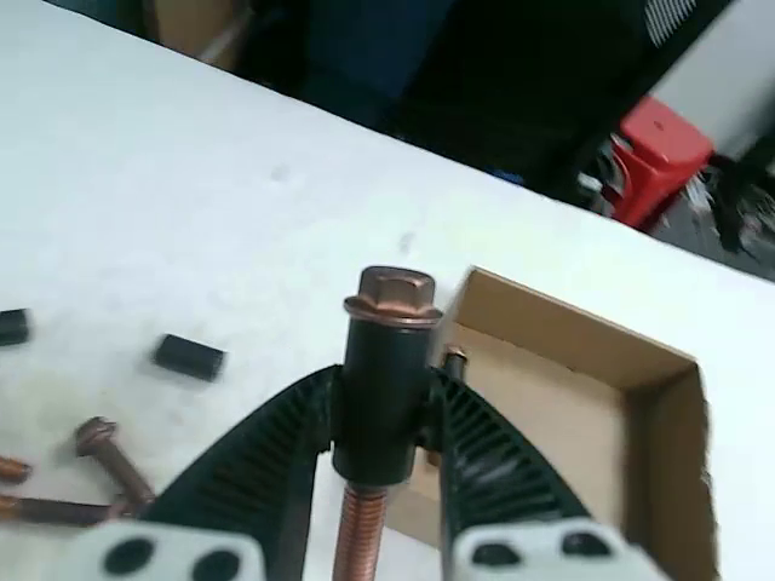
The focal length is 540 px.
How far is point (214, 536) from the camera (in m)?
0.08
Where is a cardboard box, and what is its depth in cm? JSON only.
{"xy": [607, 400], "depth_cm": 35.1}
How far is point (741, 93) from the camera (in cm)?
174.4
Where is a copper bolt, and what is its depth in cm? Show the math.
Position in the image: (95, 442)
Endpoints: (87, 422), (133, 505)
Size in pixels = sqrt((133 - 87)^2 + (505 - 422)^2) = 95 px
Real size ≈ 4.4 cm
Depth = focal length * real size / size in pixels = 540 * 4.4 / 95 = 25.0 cm
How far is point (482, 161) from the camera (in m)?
0.70
